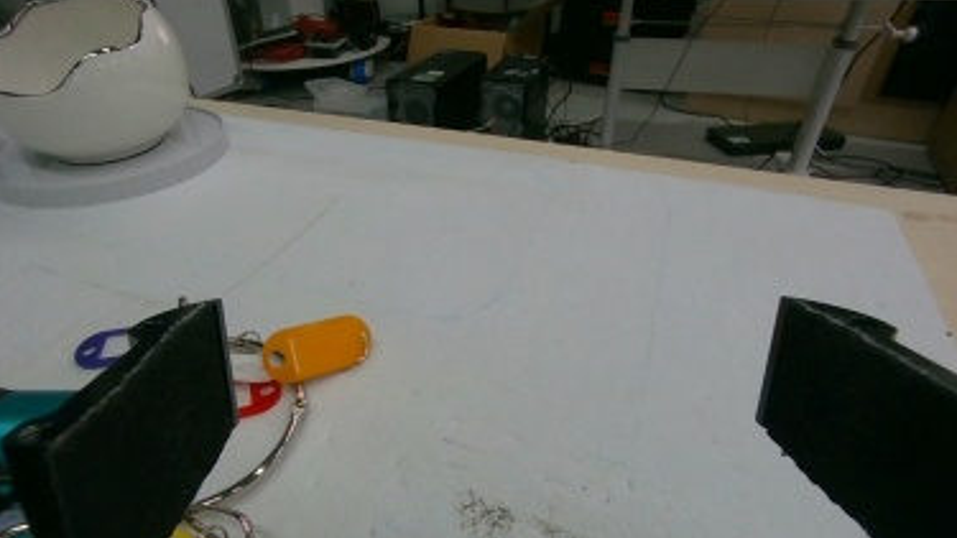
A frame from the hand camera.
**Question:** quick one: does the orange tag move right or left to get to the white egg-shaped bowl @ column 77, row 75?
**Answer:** Left.

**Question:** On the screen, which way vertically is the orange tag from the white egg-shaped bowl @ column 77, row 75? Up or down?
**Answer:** Down.

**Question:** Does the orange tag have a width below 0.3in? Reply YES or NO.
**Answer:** NO.

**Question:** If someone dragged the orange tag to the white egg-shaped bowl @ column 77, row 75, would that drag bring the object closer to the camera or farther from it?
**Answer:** Farther.

